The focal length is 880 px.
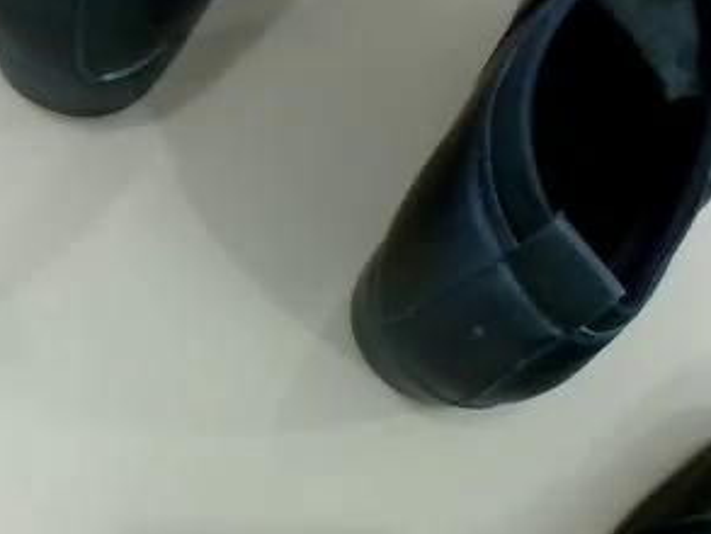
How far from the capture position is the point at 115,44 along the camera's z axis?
23.0cm

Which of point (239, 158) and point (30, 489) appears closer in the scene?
point (30, 489)

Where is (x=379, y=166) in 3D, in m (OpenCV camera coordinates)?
(0.009, -0.034, 0.298)

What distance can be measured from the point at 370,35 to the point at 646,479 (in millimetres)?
185

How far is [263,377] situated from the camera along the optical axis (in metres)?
0.266

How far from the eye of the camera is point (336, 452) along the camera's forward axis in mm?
266

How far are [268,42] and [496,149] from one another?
122 mm

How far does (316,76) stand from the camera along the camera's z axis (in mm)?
301

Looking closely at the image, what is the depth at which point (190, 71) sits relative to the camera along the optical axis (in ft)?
0.944

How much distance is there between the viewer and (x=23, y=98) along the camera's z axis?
0.881ft

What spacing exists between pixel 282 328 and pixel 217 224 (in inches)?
1.53

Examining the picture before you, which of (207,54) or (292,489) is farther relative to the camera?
(207,54)

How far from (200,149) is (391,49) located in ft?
0.267

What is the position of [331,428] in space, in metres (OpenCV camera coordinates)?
(-0.007, 0.049, 0.268)

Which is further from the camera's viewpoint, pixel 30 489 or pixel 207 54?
pixel 207 54

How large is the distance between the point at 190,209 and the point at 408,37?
0.348 ft

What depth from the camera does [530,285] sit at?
0.666 ft

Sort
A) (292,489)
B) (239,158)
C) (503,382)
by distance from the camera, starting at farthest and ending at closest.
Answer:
(239,158) > (292,489) > (503,382)

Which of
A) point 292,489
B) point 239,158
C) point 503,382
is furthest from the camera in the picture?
point 239,158

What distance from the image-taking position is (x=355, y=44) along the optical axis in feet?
1.013

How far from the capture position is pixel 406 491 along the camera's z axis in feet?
0.884

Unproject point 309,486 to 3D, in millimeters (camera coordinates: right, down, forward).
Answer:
(-13, 66, 261)

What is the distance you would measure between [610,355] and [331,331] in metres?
0.103
